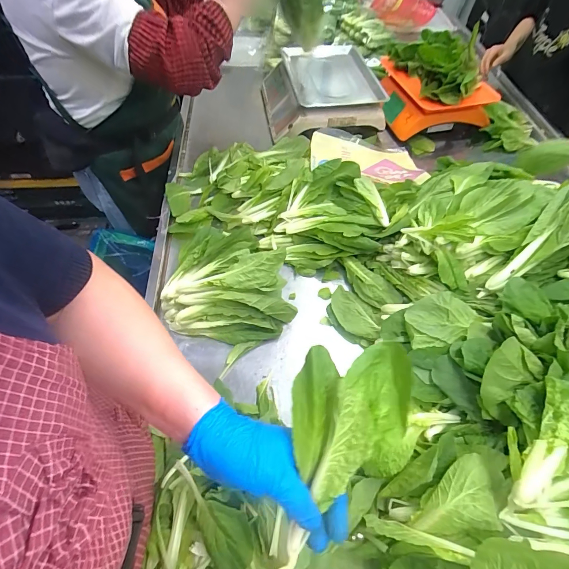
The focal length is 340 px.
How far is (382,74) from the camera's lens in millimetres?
1036

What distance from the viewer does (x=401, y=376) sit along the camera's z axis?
12.25 inches

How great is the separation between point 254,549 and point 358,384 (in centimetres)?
25.2

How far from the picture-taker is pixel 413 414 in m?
0.476

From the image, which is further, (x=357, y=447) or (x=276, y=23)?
(x=276, y=23)

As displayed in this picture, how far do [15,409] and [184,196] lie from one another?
65.2cm

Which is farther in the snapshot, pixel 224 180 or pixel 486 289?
pixel 224 180

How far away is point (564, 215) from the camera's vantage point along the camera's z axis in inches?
19.96

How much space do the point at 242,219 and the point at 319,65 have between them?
0.596m

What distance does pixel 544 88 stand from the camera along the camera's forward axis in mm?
1088

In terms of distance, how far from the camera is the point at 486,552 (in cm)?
34.5

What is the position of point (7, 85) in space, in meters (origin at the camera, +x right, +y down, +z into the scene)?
(-0.824, -0.591, 1.008)

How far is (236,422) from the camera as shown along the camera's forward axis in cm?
31.4

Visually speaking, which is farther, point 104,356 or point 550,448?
point 550,448

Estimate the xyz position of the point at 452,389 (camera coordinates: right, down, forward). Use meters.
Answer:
(0.234, 0.145, 0.471)

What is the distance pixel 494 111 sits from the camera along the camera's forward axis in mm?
982

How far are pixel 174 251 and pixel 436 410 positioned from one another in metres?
0.577

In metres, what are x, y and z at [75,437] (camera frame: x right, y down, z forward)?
(-0.139, 0.102, 0.226)

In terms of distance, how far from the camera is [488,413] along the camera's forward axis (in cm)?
43.4

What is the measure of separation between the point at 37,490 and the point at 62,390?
5.6 cm

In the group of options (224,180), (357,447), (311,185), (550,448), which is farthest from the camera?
(224,180)

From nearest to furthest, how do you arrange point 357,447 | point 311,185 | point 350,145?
point 357,447
point 311,185
point 350,145

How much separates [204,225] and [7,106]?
2.724ft
